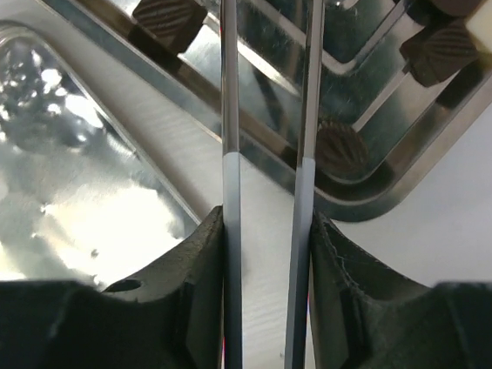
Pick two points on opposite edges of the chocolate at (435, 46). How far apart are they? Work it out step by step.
Actual size ≈ 2.6 cm
Opposite edges: (426, 27), (450, 75)
Apparent size = √((450 - 426)² + (75 - 27)²) = 54 px
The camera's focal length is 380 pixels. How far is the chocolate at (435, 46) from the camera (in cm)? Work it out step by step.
Distance = focal length × actual size / apparent size = 380 × 2.6 / 54 = 18.3 cm
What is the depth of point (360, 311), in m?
0.061
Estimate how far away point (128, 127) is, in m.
0.196
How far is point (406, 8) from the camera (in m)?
0.187
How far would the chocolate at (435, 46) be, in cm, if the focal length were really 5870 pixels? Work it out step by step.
Distance = focal length × actual size / apparent size = 5870 × 2.6 / 54 = 282.6 cm
